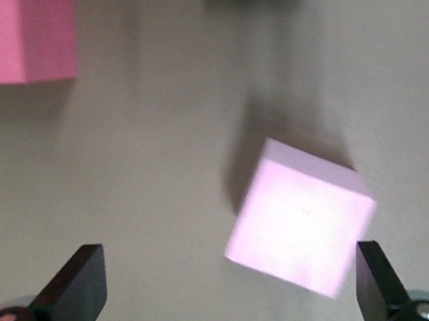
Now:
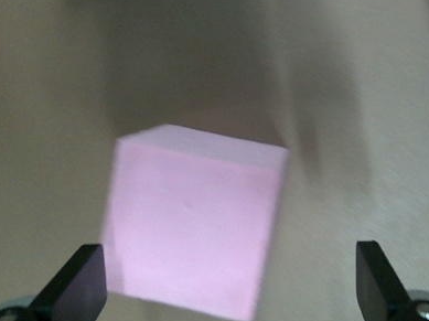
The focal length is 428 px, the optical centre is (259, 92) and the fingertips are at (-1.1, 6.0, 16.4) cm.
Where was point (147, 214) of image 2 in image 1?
[276, 214]
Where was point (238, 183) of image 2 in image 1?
[345, 203]
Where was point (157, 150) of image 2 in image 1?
[292, 171]
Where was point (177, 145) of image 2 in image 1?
[306, 169]
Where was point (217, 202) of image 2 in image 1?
[328, 214]
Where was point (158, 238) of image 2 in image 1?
[281, 232]
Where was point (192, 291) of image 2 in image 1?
[297, 271]
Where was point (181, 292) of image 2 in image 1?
[289, 271]
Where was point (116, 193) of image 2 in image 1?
[256, 196]
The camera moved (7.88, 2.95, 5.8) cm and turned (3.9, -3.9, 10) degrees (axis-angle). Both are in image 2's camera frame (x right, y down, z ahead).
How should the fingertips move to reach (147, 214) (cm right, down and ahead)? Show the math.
In image 1: (276, 214)
Lens distortion: small
Without the rotation = (276, 214) rotated by (-3.9, 3.9, -10) degrees = (330, 239)
Parallax in x = 330 - 147 = 183 px
Pixels from centre = 330 - 259 = 71 px
Depth = (focal length · move right - pixels from centre · move ahead) / parallax = (428 · 7.88 - 71 · 5.8) / 183 = (3372.64 - 411.8) / 183 = 2960.84 / 183 = 16.2 cm
Right of the camera = (x - centre x) · depth / focal length = (147 - 259) · 16.2 / 428 = -4.2 cm
Down from the camera = (y - centre y) · depth / focal length = (214 - 92) · 16.2 / 428 = 4.6 cm
From the fingertips = (right, down, depth) - fingertips = (-4.2, 4.6, 16.2) - (-1.1, 6.0, 16.4) = (-3.1, -1.4, -0.2) cm
Between the fingers? maybe
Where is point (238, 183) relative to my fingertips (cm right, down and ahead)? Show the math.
In image 1: (345, 203)
Lens distortion: small
Without the rotation = (345, 203) rotated by (-3.9, 3.9, -10) degrees = (399, 217)
Parallax in x = 399 - 238 = 161 px
Pixels from centre = 399 - 259 = 140 px
Depth = (focal length · move right - pixels from centre · move ahead) / parallax = (428 · 7.88 - 140 · 5.8) / 161 = (3372.64 - 812) / 161 = 2560.64 / 161 = 15.9 cm
Right of the camera = (x - centre x) · depth / focal length = (238 - 259) · 15.9 / 428 = -0.8 cm
Down from the camera = (y - centre y) · depth / focal length = (183 - 92) · 15.9 / 428 = 3.4 cm
From the fingertips = (right, down, depth) - fingertips = (-0.8, 3.4, 15.9) - (-1.1, 6.0, 16.4) = (0.3, -2.6, -0.5) cm
Between the fingers? no
